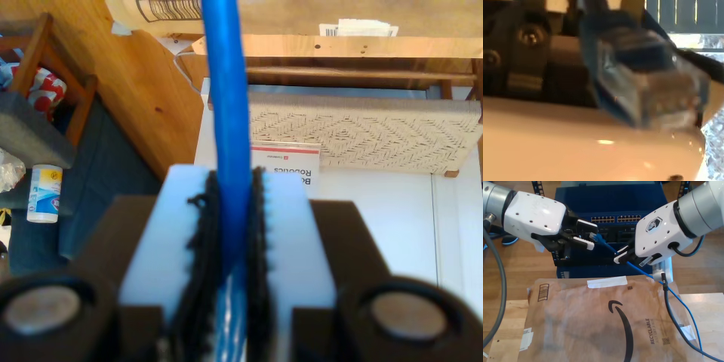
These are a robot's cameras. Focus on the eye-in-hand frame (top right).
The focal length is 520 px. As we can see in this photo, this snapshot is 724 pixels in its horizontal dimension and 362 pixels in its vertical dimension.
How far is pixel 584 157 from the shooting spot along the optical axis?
0.142 m

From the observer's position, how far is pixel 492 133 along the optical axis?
0.136m

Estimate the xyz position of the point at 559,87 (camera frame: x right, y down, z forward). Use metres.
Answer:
(-0.012, -0.001, 0.144)

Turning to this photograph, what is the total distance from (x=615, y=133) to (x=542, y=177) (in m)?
0.025

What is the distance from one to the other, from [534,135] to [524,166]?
13mm

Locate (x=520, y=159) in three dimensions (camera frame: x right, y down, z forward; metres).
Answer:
(-0.023, 0.019, 0.143)

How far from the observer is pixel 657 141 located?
0.142m

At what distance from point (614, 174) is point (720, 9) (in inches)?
98.60

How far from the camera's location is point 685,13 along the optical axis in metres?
2.676

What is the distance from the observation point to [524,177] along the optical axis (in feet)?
0.486

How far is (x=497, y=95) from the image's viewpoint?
14.2 centimetres

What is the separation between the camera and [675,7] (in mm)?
2678

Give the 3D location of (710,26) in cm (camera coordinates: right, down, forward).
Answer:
(54.5, -32.6, 263.7)

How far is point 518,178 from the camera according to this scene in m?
0.149

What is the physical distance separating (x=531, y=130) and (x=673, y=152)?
0.040m

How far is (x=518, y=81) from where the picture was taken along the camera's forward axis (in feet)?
0.460
